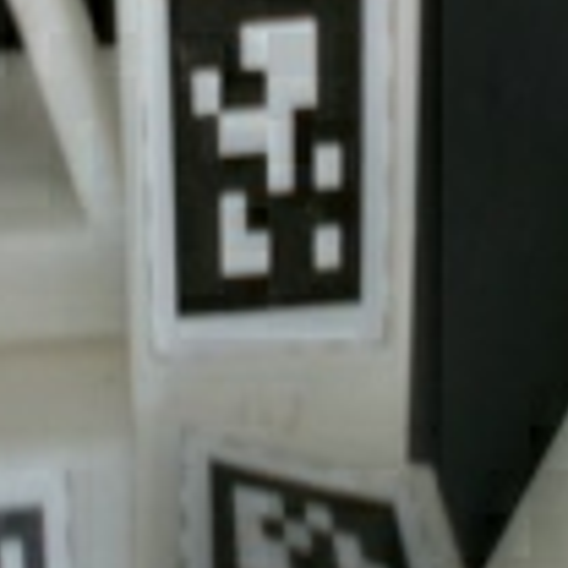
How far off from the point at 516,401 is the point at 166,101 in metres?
0.140

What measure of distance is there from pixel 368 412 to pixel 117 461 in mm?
29

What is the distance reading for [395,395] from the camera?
101 millimetres

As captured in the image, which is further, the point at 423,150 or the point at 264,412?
the point at 423,150

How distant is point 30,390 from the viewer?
0.329 feet

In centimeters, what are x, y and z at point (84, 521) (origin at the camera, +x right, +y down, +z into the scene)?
(-2.3, 1.5, 9.9)

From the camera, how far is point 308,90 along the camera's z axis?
9.3 cm

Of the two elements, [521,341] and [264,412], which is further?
[521,341]

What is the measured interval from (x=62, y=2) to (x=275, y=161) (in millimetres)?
27

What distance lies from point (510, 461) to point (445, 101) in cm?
5.5

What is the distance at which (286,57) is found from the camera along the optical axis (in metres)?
0.092

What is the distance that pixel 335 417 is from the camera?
0.100 meters

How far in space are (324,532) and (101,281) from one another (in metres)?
0.032

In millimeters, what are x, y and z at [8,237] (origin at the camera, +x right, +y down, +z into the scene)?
(-33, -3, 100)

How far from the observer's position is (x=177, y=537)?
0.282 ft

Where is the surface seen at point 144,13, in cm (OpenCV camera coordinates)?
(-1.5, -1.6, 8.9)

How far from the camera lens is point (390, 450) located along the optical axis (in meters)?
0.102

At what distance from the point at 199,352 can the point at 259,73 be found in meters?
0.019

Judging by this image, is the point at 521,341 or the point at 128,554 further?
the point at 521,341

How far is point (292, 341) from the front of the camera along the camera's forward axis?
0.321 feet

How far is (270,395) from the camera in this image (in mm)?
99
